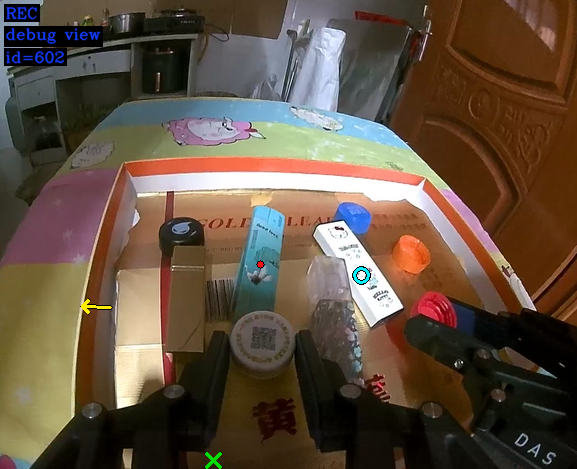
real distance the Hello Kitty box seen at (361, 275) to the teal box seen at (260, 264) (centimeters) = 6.3
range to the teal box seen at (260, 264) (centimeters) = 15.3
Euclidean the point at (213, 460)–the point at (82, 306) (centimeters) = 9.1
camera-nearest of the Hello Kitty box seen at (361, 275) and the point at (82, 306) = point at (82, 306)
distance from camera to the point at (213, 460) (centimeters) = 8.7
